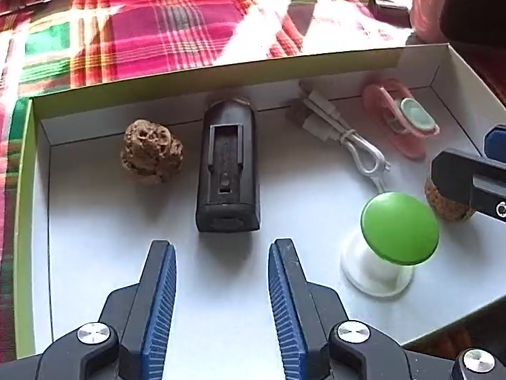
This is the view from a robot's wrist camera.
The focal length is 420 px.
### If a flashlight at the walnut at pixel (151, 150) were aimed straight at the green-topped white knob at pixel (398, 227), which way across the photo would its beam point, left or right?
Options: left | right
right

### In a mirrored, selfie-style preview of this shot, which way from the green-topped white knob at pixel (398, 227) is the walnut at pixel (151, 150): right or left?
Options: left | right
right

